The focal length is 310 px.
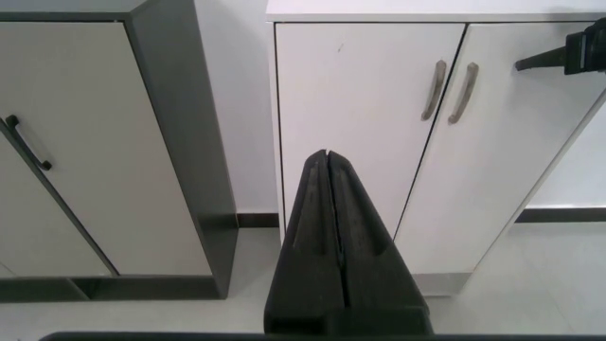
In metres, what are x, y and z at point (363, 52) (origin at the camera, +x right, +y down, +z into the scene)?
(0.084, -0.169, 0.422)

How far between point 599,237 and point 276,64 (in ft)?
4.298

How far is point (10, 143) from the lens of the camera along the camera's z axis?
1.730 feet

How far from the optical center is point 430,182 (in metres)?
0.593

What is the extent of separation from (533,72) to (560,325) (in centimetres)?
82.3

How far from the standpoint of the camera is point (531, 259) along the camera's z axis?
1010mm

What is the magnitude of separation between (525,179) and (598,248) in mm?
766

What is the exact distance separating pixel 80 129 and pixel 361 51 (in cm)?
47.0

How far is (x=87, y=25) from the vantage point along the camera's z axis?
0.404 m

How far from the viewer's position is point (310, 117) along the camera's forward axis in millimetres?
489

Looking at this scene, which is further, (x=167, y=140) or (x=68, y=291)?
(x=68, y=291)

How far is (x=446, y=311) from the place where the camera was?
35.16 inches

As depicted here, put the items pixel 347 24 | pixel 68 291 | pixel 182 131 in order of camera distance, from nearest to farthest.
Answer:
pixel 347 24 < pixel 182 131 < pixel 68 291

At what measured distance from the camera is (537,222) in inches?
43.83

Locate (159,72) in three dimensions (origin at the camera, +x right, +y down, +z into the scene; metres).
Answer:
(-0.227, -0.164, 0.486)

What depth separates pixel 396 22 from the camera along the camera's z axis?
0.400 meters

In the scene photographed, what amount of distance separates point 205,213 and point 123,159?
23.4cm

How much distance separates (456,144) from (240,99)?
50.6cm

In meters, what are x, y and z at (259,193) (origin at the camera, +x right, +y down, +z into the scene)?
(-0.137, 0.059, 0.996)

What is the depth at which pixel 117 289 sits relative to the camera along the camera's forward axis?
2.932 ft

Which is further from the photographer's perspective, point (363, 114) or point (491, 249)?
point (491, 249)

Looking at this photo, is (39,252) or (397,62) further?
(39,252)

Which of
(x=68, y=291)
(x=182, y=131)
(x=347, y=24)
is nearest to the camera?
(x=347, y=24)
